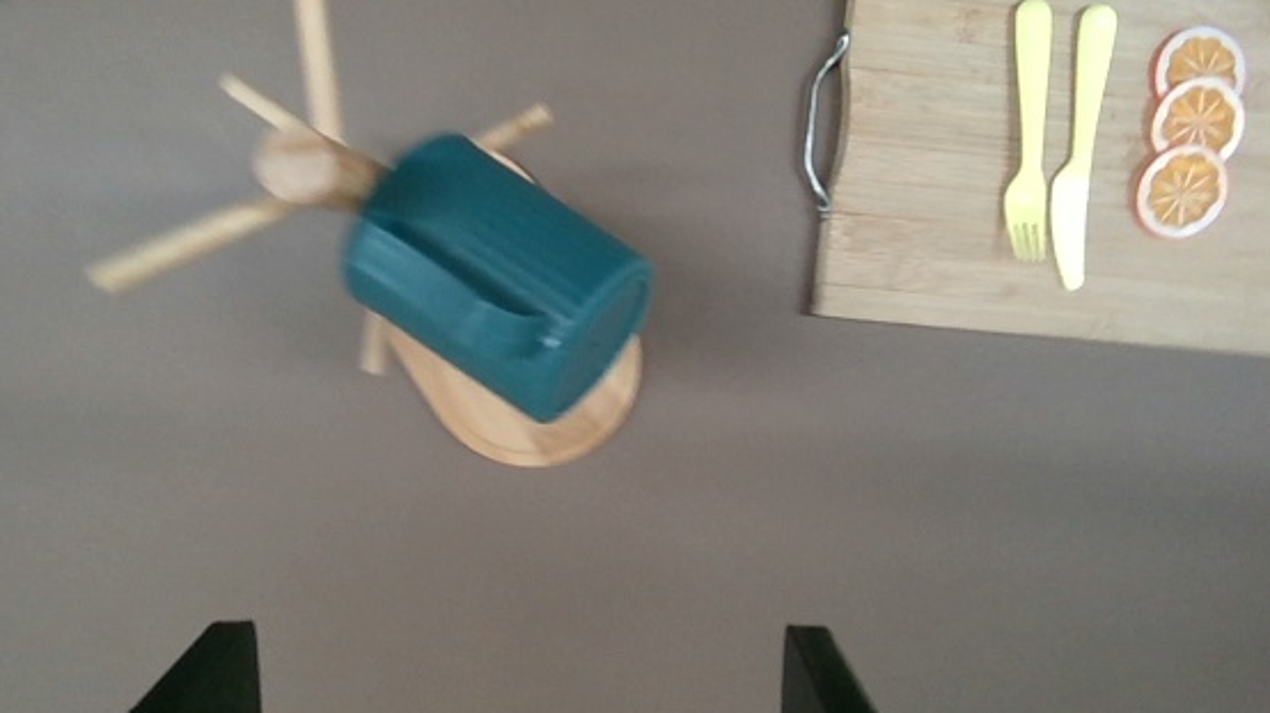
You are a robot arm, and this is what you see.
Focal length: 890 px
(1) A cursor meant for the handle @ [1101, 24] was placed on the dark teal cup by mistake. Which direction, as seen in this photo, corrects it: left or right?
Solution: right
(2) Which edge should a side-to-side scan start from, left or right, if the handle is meant to come after the dark teal cup?
Solution: left
(3) Starting from the middle of the photo, should the arm slide left or right to avoid the cutting board @ [913, 239]?
Solution: left
(4) Suppose the dark teal cup and the handle were aligned directly in front of the lens, one behind the other. Which would be hidden, the dark teal cup or the handle?
Solution: the handle
